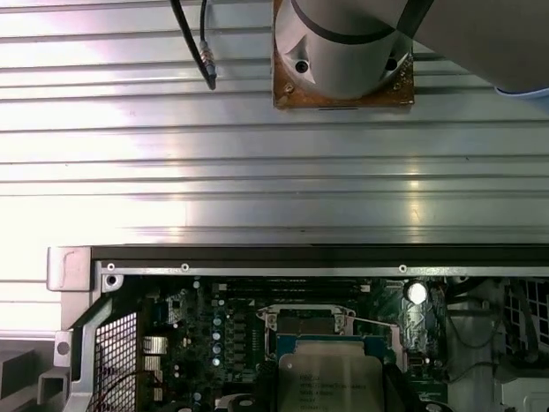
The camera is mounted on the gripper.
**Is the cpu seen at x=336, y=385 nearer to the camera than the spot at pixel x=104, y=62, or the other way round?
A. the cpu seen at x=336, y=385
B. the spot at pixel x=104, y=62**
A.

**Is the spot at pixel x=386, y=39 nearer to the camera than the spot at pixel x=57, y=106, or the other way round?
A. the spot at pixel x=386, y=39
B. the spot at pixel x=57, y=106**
A.

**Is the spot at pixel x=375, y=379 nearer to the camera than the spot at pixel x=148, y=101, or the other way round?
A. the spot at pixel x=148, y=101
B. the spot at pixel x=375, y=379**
B.

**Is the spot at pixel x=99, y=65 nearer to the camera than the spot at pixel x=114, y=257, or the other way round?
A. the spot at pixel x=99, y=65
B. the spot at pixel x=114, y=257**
B.

